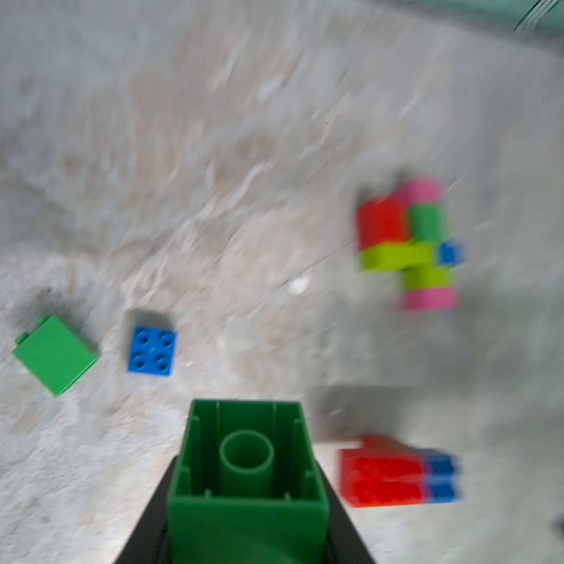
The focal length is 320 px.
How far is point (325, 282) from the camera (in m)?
0.305
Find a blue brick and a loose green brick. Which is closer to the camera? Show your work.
Blue brick: pixel (152, 349), depth ≈ 23.5 cm
Loose green brick: pixel (55, 354), depth ≈ 20.6 cm
Compare the depths: 20.6 < 23.5
Closer: loose green brick
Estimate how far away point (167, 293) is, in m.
0.262
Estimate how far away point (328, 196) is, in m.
0.320
